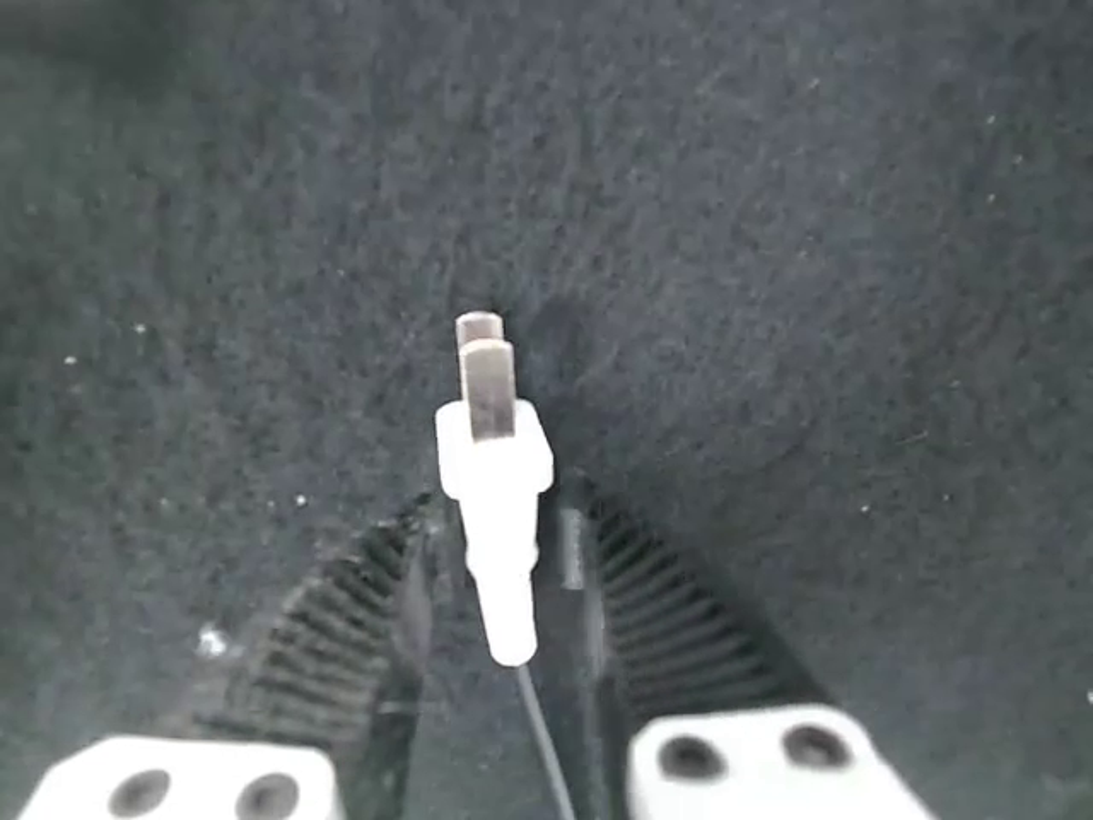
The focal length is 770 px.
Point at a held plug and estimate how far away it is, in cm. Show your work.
Pixel: (492, 463)
Edges: (457, 500), (553, 472)
Span in the image = sqrt((553 - 457)^2 + (500 - 472)^2) = 100 px
Physical span ≈ 1.4 cm
Distance from the camera = focal length * physical span / span in the image = 770 * 1.4 / 100 = 10.8 cm
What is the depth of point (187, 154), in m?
0.10
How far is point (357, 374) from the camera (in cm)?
11.5
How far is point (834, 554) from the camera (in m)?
0.13
